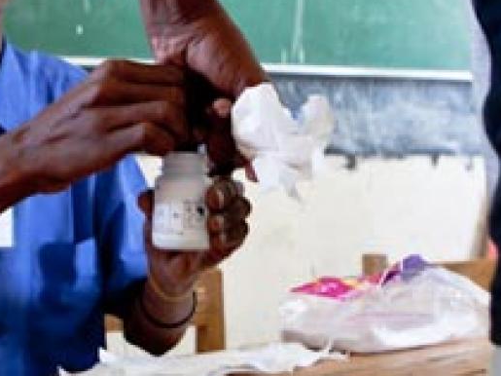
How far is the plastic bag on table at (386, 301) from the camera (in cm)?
179.2
